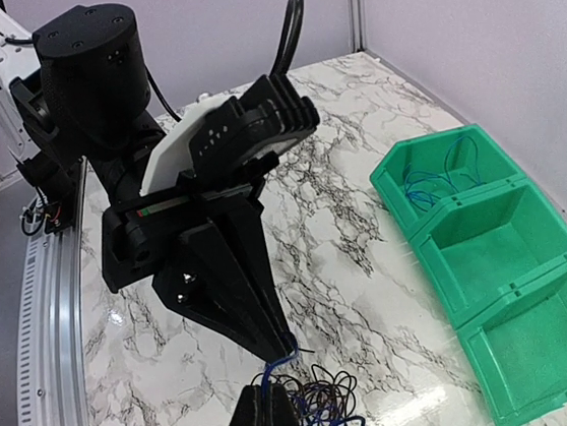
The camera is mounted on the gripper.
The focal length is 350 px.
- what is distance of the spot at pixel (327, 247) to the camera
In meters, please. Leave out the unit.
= 0.448
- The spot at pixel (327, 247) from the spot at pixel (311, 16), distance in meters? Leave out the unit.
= 0.619
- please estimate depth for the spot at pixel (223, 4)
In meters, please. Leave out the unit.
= 0.681
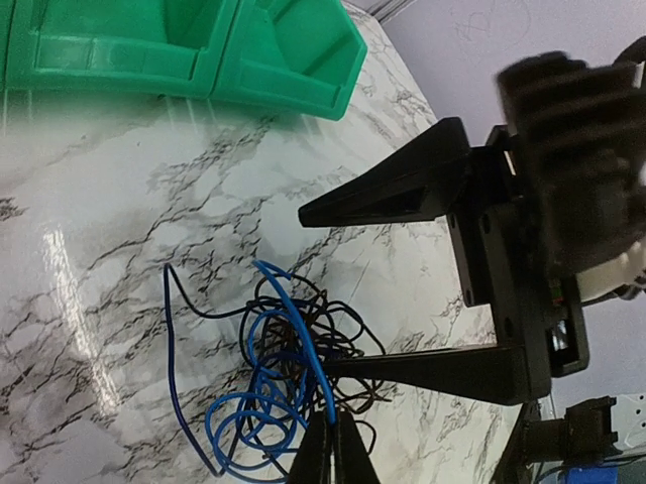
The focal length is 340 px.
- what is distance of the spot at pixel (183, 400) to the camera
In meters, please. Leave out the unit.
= 0.146
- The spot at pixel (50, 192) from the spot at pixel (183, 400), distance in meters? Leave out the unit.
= 0.125
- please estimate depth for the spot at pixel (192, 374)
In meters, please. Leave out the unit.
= 0.154
